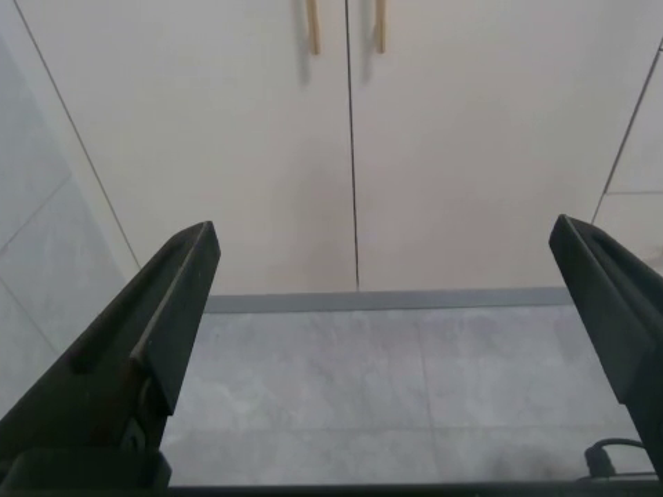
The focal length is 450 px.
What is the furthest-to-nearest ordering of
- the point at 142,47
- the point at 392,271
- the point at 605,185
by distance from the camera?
the point at 392,271 > the point at 605,185 > the point at 142,47

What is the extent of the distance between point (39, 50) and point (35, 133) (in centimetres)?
10.7

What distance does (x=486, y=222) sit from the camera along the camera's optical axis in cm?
75.5

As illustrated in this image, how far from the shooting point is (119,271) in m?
0.828

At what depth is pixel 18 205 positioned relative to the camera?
0.590m

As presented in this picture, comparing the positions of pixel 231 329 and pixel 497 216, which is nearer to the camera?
pixel 497 216

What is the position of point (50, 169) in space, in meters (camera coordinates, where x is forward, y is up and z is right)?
(0.650, 0.112, -0.397)

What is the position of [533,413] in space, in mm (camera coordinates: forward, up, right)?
(771, -295, 361)

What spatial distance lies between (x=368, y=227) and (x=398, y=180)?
4.13 inches

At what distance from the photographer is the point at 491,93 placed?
1.968ft

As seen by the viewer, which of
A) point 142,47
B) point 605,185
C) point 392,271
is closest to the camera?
point 142,47

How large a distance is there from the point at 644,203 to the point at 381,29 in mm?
532

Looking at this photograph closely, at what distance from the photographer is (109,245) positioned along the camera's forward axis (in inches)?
31.23

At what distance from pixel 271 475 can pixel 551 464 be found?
1.493 feet

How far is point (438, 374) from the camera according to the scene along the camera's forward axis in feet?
2.790

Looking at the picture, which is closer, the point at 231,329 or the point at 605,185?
the point at 605,185

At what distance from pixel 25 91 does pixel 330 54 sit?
40.3cm

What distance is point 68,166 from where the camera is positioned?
68.6 cm

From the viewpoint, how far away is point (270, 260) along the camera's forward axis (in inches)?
32.27

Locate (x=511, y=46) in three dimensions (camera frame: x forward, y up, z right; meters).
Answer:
(0.559, 0.258, 0.230)

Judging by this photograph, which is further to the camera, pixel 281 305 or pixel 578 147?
pixel 281 305

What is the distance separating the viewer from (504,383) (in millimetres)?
825

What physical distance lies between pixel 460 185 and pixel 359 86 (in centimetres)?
22.9
